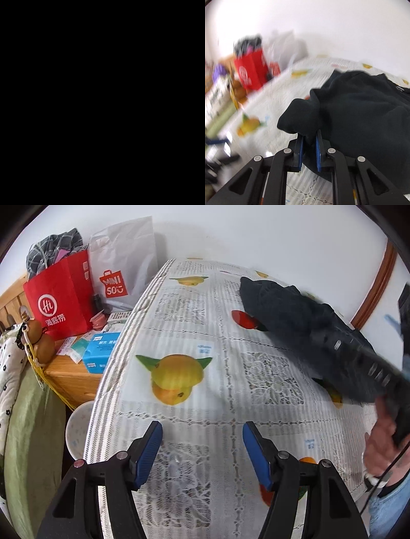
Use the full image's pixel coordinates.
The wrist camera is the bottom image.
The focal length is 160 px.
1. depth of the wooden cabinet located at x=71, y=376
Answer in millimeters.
330 mm.
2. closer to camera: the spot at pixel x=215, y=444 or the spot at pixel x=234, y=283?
The spot at pixel x=215, y=444.
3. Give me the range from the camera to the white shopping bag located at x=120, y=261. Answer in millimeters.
298 mm.
